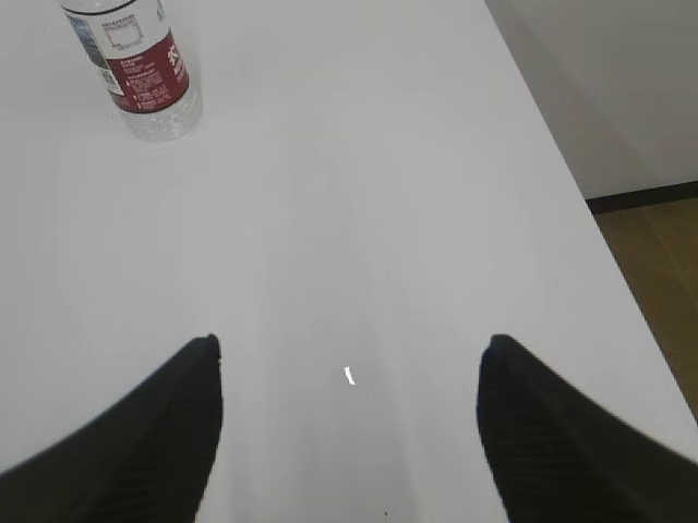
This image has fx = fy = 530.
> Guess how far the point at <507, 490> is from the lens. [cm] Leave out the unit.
10.0
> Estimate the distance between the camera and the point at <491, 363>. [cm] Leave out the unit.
10.7
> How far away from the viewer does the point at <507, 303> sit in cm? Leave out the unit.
36.2
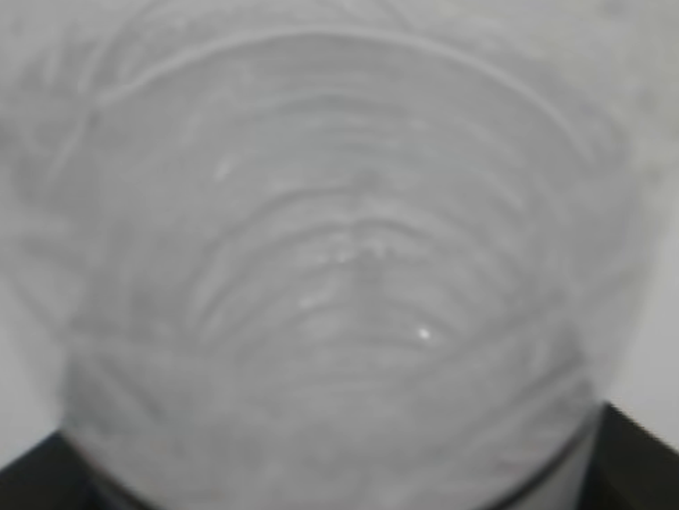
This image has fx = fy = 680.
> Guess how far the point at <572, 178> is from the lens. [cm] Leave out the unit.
32.5
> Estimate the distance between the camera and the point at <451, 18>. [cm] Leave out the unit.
38.8
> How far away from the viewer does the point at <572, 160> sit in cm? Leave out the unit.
33.3
